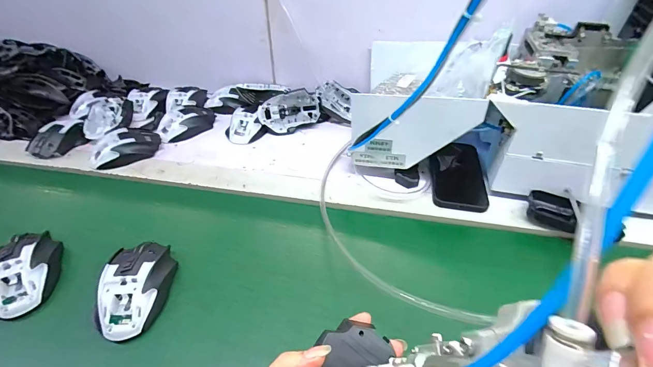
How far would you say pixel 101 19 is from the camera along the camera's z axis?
1.05 metres

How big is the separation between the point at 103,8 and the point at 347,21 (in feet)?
2.89

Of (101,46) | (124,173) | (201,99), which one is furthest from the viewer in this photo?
(101,46)

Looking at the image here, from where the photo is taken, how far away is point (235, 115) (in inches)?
24.85

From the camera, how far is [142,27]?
1.14 m

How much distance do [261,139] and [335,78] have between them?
0.639 feet

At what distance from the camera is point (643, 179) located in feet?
0.26

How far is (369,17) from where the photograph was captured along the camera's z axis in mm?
608

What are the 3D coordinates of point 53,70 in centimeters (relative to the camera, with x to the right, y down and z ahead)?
(-57.0, -23.6, 69.4)

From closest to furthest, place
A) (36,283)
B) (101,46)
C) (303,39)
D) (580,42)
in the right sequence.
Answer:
(36,283) → (580,42) → (303,39) → (101,46)

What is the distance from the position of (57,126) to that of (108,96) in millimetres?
127

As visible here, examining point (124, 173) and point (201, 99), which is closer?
point (124, 173)

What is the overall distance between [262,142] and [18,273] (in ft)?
1.24

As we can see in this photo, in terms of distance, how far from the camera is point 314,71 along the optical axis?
65.8 cm

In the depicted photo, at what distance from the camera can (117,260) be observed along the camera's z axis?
390 millimetres

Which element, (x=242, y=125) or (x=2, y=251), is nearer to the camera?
(x=2, y=251)

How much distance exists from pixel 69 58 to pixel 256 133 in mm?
460

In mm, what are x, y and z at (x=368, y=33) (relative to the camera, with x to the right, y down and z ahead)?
(79, -283, 626)

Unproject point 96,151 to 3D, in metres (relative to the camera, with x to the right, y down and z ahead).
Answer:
(-0.388, -0.055, 0.562)

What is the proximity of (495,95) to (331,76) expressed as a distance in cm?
33.7

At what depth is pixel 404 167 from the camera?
515 millimetres

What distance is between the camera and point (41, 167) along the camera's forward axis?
1.831ft

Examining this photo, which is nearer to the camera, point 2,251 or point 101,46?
point 2,251
